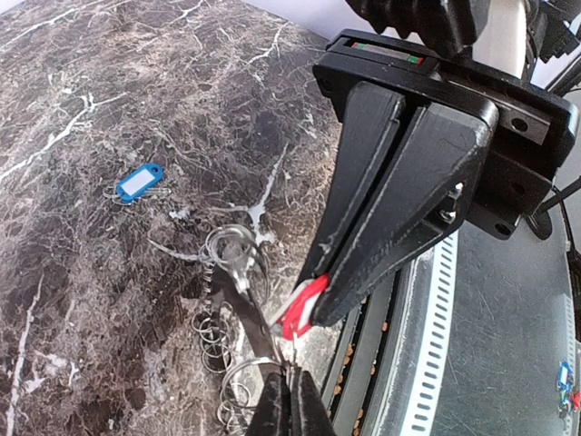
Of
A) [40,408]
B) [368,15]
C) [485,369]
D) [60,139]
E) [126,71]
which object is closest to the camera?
[368,15]

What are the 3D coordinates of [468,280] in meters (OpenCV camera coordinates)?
(0.228, 0.074, 0.331)

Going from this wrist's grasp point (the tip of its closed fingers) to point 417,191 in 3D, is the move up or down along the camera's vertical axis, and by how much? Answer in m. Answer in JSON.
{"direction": "up", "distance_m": 0.062}

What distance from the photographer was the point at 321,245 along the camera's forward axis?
9.7cm

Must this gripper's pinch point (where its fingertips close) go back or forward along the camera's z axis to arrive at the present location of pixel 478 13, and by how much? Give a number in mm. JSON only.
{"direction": "back", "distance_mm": 47}

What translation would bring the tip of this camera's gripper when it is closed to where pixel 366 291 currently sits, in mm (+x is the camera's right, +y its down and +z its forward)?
(27, -28, 15)

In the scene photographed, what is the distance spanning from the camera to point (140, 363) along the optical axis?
193 mm

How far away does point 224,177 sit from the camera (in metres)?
0.293

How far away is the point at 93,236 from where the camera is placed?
22.4 cm

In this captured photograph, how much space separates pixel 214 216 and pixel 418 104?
8.36 inches

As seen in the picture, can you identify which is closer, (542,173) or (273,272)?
(542,173)

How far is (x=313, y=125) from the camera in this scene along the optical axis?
369mm

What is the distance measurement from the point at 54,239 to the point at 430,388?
0.367 metres

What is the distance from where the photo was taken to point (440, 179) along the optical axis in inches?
3.11

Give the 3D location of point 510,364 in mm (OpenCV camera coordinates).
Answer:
(290, 184, 292)

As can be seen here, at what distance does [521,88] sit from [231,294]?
229 mm

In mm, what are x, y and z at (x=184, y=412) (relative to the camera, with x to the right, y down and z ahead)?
(-71, 139, 187)

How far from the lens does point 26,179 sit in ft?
0.726

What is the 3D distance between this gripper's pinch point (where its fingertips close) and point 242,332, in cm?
14.6

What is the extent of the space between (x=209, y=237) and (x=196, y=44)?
0.300 meters

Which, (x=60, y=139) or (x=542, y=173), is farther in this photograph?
(x=60, y=139)

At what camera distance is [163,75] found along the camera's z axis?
0.335 metres

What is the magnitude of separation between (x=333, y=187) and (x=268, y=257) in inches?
7.01

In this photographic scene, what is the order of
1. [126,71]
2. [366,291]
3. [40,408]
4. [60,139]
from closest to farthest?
[366,291] < [40,408] < [60,139] < [126,71]

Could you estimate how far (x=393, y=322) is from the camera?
10.76 inches

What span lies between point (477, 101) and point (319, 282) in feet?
0.245

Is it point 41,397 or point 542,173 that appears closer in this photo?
point 542,173
